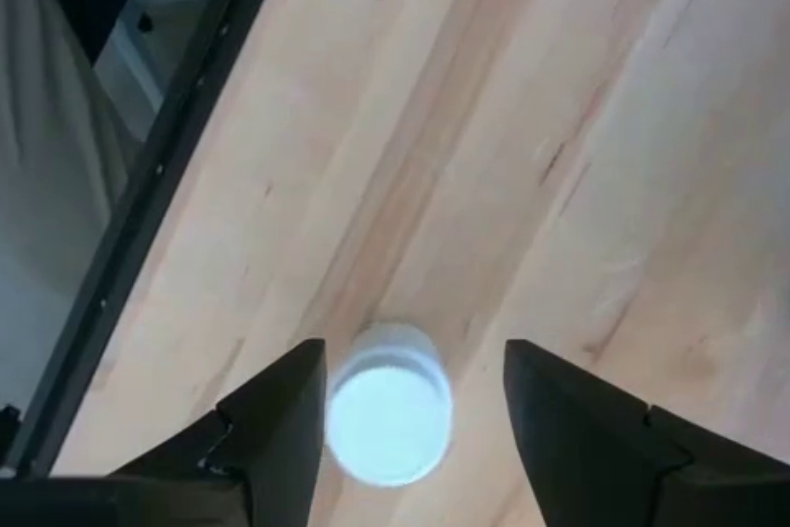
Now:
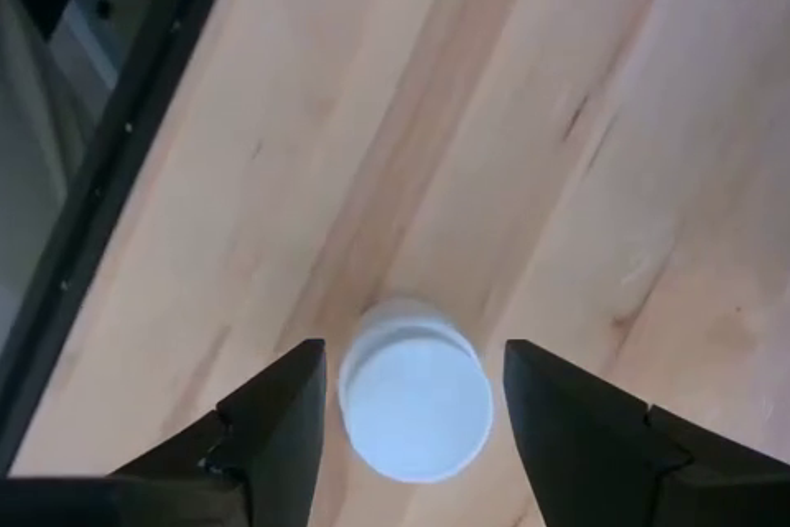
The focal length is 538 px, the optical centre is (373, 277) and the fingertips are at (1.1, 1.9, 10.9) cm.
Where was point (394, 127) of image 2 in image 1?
[388, 171]
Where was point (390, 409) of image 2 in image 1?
[369, 421]
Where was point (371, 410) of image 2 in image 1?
[351, 422]
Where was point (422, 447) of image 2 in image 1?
[390, 455]
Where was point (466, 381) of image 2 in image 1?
[429, 403]
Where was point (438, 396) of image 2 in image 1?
[408, 413]
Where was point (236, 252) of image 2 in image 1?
[249, 277]
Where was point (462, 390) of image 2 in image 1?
[425, 410]
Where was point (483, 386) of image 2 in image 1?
[444, 407]
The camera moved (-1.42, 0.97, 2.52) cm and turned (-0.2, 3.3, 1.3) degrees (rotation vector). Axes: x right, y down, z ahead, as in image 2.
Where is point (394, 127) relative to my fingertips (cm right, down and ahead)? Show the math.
In image 1: (388, 171)
Lens distortion: small
With the camera's turn undone = (388, 171) rotated by (0.2, -3.3, -1.3) degrees = (355, 169)
Shift in y = 169 - 127 = 42 px
Pixels from centre = 169 - 277 = -108 px
Depth = (focal length * move down - pixels from centre * move ahead) / shift = (538 * 0.97 - (-108) * 2.52) / 42 = (521.86 - (-272.16)) / 42 = 794.02 / 42 = 18.9 cm
Right of the camera = (x - centre x) * depth / focal length = (394 - 373) * 18.9 / 538 = 0.7 cm
Down from the camera = (y - centre y) * depth / focal length = (127 - 277) * 18.9 / 538 = -5.3 cm
Offset = (right, down, depth) - fingertips = (0.7, -5.3, 18.9) - (1.1, 1.9, 10.9) = (-0.4, -7.2, 8.0) cm
Between the fingers? no
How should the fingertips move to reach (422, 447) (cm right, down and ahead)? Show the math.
In image 1: (390, 455)
Lens distortion: small
With the camera's turn undone = (390, 455) rotated by (0.2, -3.3, -1.3) degrees = (363, 453)
Shift in x = 363 - 422 = -59 px
Pixels from centre = 363 - 373 = -10 px
Depth = (focal length * move right - pixels from centre * move ahead) / shift = (538 * (-1.42) - (-10) * 2.52) / (-59) = (-763.96 - (-25.2)) / (-59) = -738.76 / (-59) = 12.5 cm
Right of the camera = (x - centre x) * depth / focal length = (422 - 373) * 12.5 / 538 = 1.1 cm
Down from the camera = (y - centre y) * depth / focal length = (447 - 277) * 12.5 / 538 = 3.9 cm
Offset = (right, down, depth) - fingertips = (1.1, 3.9, 12.5) - (1.1, 1.9, 10.9) = (0.0, 2.0, 1.6) cm
Between the fingers? no
